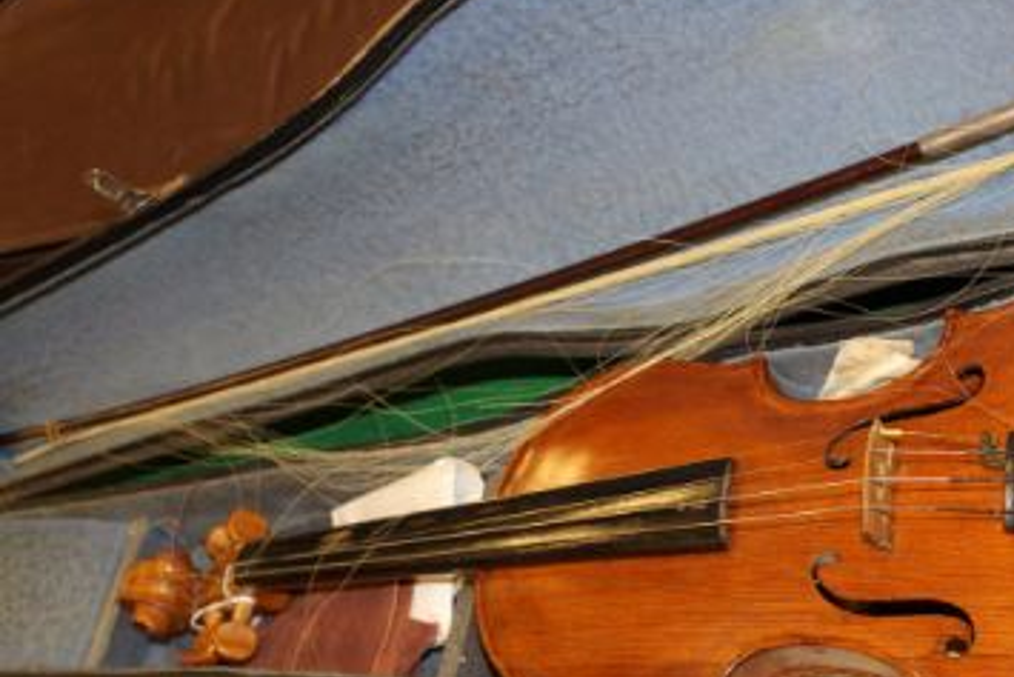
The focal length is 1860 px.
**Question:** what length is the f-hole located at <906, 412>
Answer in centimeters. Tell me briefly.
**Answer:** 6.8 centimetres or so.

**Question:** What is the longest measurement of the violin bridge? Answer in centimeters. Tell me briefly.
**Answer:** I make the violin bridge about 4.8 centimetres.

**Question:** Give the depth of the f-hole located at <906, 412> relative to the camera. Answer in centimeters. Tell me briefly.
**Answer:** Roughly 72.9 centimetres.

